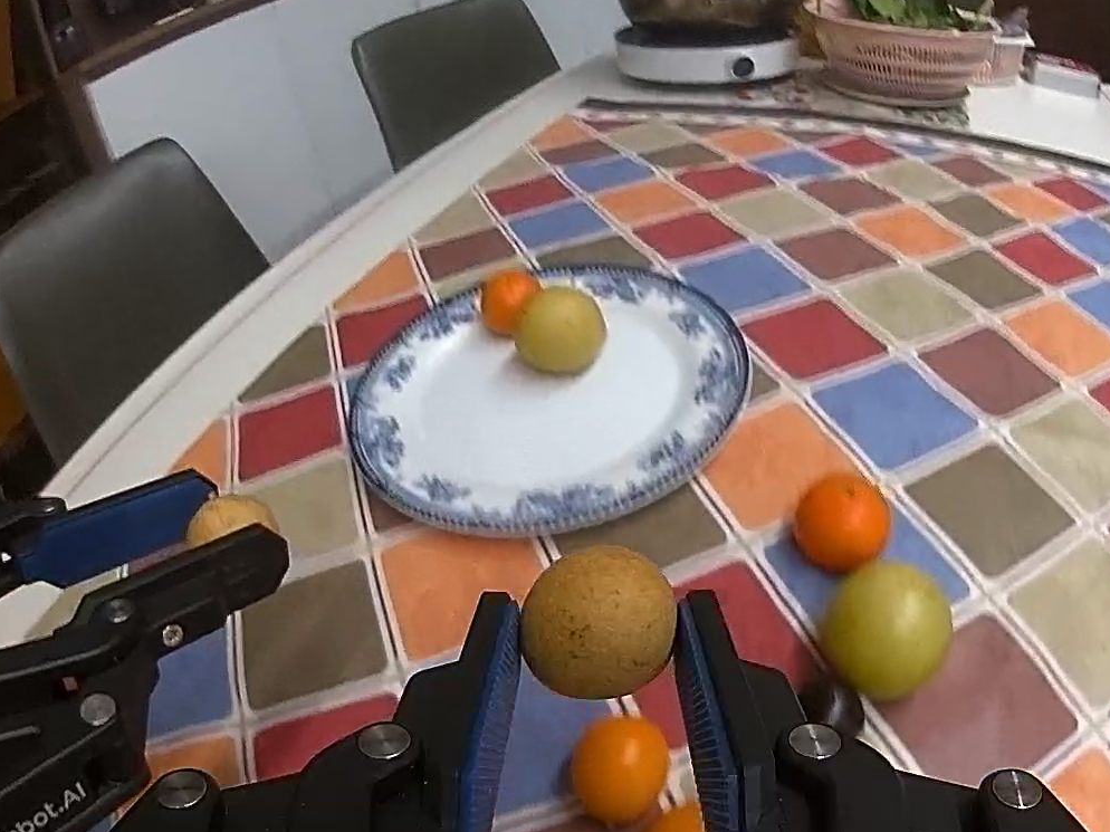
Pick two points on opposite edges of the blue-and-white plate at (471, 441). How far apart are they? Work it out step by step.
True size: about 21.3 cm
Opposite edges: (355, 460), (745, 345)
Size in the image = sqrt((745 - 355)^2 + (460 - 345)^2) = 407 px
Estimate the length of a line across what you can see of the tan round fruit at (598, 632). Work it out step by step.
True size: about 2.6 cm
Opposite edges: (598, 546), (598, 698)
Size in the image = 698 - 546 = 152 px
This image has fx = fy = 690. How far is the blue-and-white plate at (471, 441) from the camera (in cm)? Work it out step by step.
Distance = focal length * true size / size in the image = 690 * 21.3 / 407 = 36.1 cm
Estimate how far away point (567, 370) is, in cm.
37.2
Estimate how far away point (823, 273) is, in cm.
43.3
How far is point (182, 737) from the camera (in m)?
0.24
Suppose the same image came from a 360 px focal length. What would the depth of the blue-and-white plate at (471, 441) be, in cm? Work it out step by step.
Distance = focal length * true size / size in the image = 360 * 21.3 / 407 = 18.8 cm
